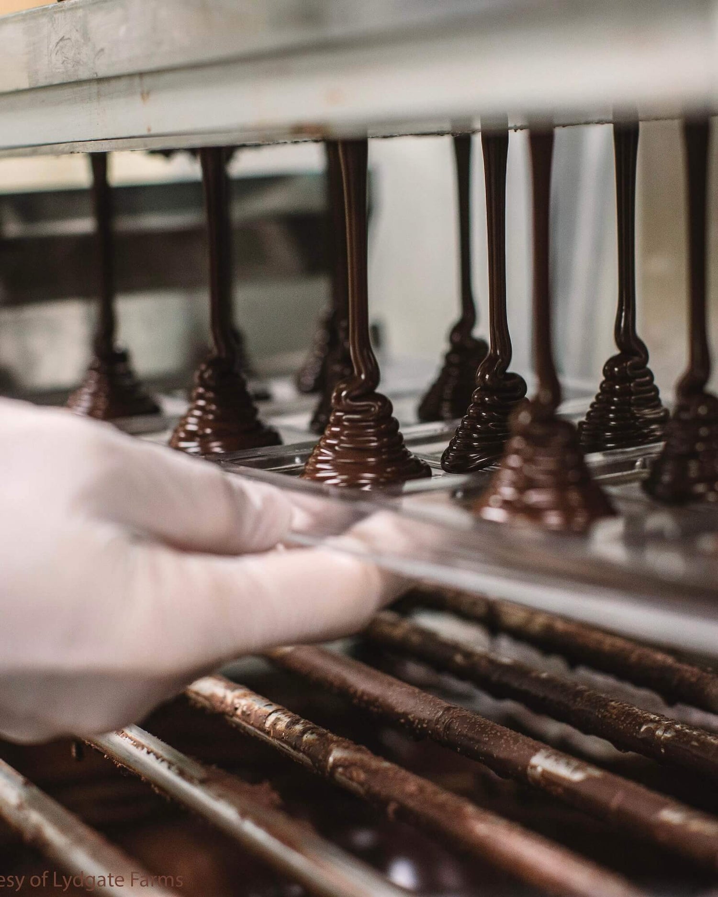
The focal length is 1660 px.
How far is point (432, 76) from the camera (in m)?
0.373
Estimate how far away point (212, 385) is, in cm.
54.8
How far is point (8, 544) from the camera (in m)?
0.416
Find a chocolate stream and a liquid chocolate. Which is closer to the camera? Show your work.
Chocolate stream: pixel (495, 364), depth ≈ 49.6 cm
Liquid chocolate: pixel (535, 423), depth ≈ 41.3 cm
Depths: 41.3 < 49.6
Closer to the camera: liquid chocolate
